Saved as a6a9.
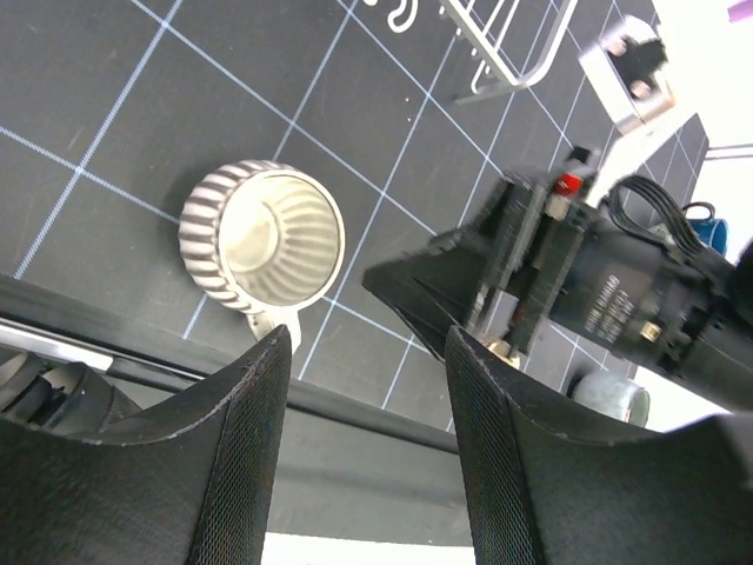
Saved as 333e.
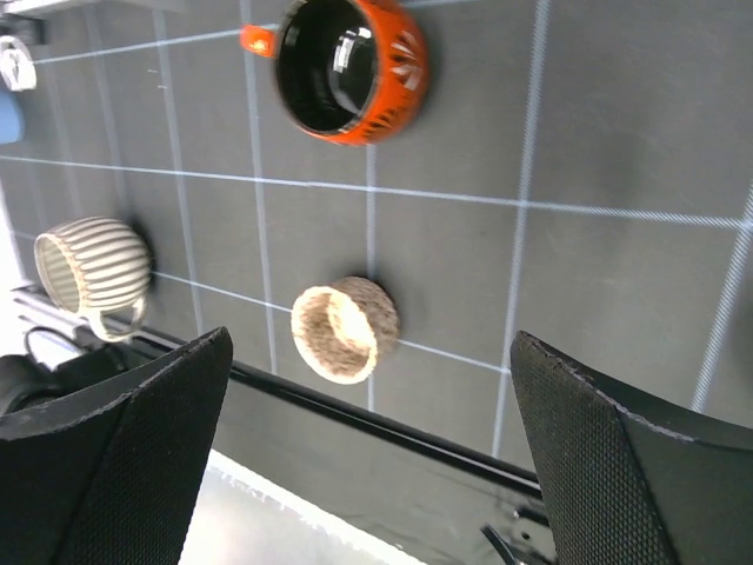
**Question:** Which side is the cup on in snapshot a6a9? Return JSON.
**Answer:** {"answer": "left"}

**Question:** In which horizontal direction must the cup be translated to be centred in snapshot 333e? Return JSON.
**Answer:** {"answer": "right"}

